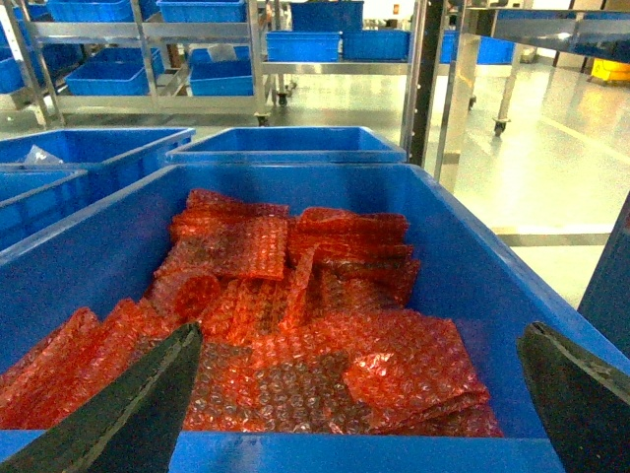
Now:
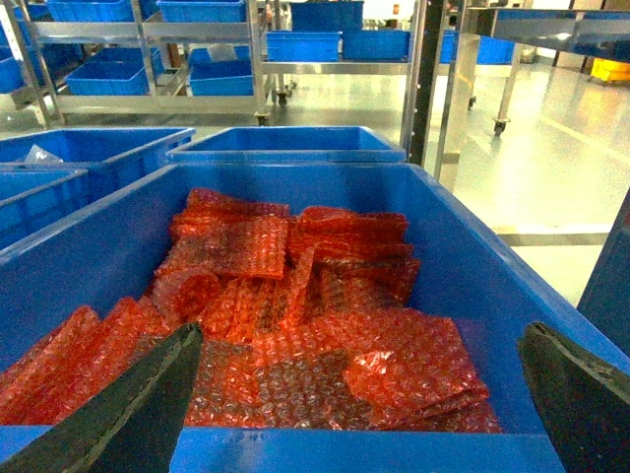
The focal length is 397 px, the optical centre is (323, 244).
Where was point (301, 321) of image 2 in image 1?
[301, 323]
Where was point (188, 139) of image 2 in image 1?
[188, 139]
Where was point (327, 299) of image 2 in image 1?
[327, 300]
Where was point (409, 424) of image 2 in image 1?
[408, 426]
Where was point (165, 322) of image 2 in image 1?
[165, 324]
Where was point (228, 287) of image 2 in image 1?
[228, 288]
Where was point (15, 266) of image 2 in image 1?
[14, 268]
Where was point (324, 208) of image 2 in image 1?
[324, 209]
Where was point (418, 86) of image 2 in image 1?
[419, 86]
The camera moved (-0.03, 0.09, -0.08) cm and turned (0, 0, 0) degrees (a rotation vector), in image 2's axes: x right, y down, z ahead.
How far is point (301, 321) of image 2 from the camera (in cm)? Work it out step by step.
Match in image 1: (301, 323)
Lens distortion: small
Corrected for the turn = (301, 323) rotated by (0, 0, 0) degrees = (301, 323)
Shift in y = 323 - 321 = 2 px, too small to triangulate
Depth by eye ≈ 33.3 cm
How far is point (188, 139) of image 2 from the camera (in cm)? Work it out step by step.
Match in image 1: (188, 139)
Lens distortion: small
Corrected for the turn = (188, 139) rotated by (0, 0, 0) degrees = (188, 139)
Shift in x = 188 - 188 = 0 px, too small to triangulate
Depth by eye ≈ 94.8 cm
